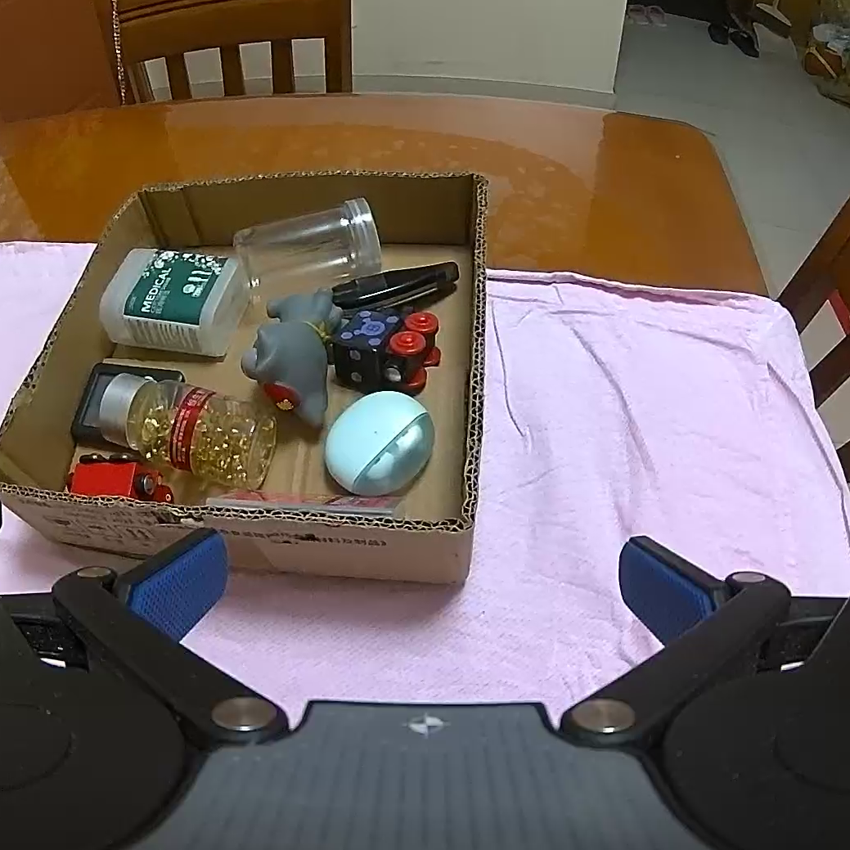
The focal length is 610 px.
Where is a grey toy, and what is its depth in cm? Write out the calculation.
Pixel: (289, 357)
Opposite edges: (252, 347), (327, 359)
Apparent span = sqrt((327 - 252)^2 + (359 - 347)^2) = 76 px
Actual span: about 4.1 cm
Distance from the camera = focal length * actual span / apparent span = 610 * 4.1 / 76 = 32.9 cm
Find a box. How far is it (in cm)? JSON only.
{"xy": [429, 218], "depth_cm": 41.0}
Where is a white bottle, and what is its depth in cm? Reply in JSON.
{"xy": [166, 299], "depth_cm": 34.5}
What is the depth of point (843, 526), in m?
0.308
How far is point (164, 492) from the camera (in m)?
0.292
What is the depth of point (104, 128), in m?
0.586
